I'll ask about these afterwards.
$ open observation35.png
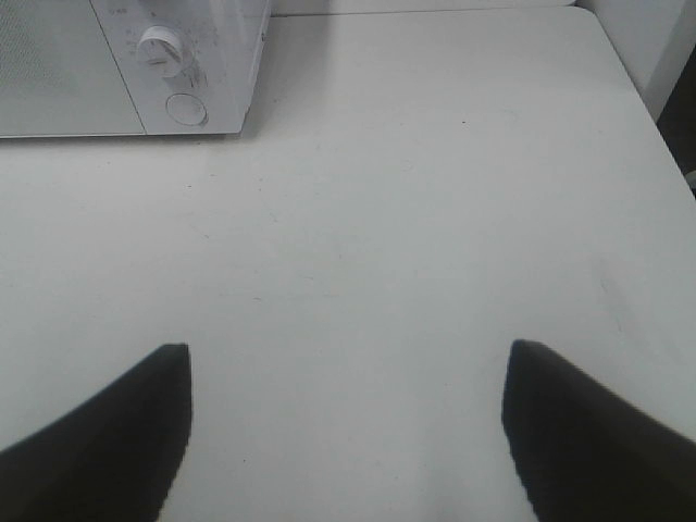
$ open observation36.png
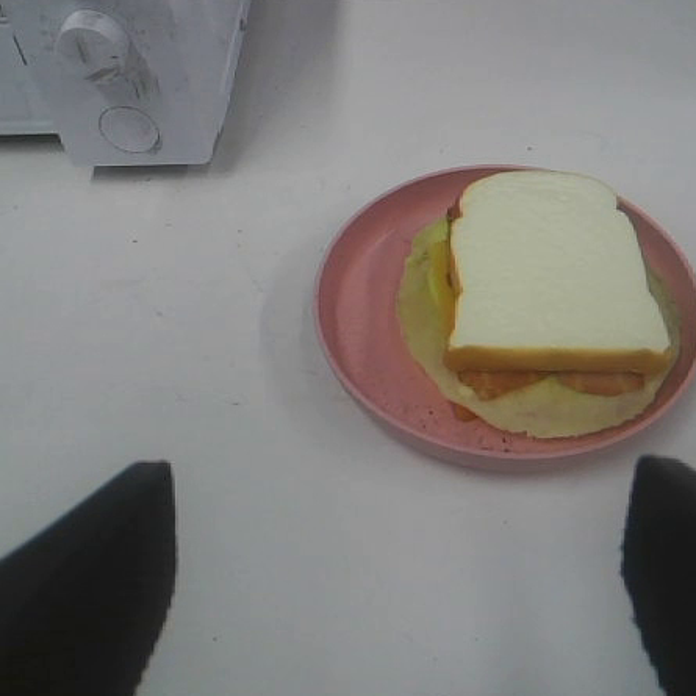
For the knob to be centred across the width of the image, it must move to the right.
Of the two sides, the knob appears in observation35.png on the left.
